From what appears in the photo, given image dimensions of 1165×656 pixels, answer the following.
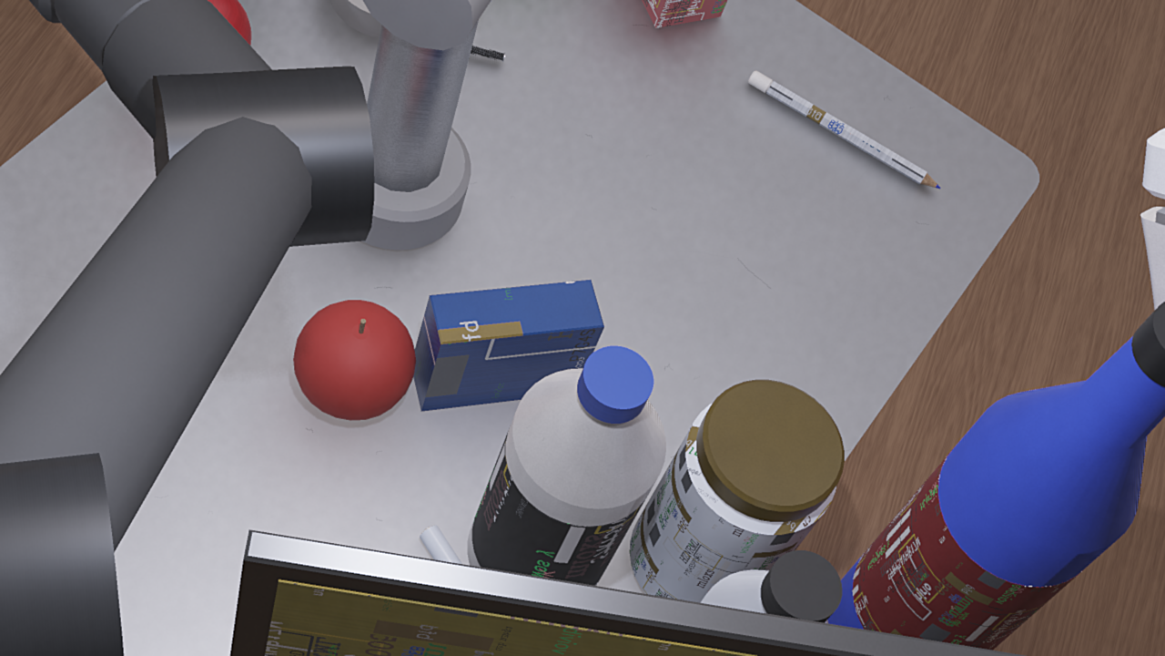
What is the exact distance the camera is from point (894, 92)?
1101mm

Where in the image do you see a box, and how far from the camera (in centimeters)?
(502, 342), 87.1 centimeters

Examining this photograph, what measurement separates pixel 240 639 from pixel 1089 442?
380mm

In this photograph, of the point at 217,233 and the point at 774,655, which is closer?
the point at 774,655

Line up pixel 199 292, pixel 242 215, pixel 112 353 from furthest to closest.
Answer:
pixel 242 215
pixel 199 292
pixel 112 353

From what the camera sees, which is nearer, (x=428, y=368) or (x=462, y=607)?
(x=462, y=607)

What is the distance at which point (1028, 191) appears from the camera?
3.552 ft

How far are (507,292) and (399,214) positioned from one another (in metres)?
0.09

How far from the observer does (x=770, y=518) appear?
78.6 centimetres

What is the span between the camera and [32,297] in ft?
2.96

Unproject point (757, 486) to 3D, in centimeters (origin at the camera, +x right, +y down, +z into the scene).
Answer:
(7.7, 6.9, 78.1)

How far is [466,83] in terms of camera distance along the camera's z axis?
103.2cm

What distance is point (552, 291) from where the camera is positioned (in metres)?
0.89

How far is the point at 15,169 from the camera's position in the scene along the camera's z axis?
938 millimetres

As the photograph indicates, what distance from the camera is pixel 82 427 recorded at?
0.45 metres

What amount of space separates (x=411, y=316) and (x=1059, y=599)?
37.3cm

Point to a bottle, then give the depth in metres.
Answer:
(572, 471), 0.760 metres

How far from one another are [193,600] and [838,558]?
327mm

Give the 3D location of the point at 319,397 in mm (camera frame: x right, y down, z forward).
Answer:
(-129, 34, 872)
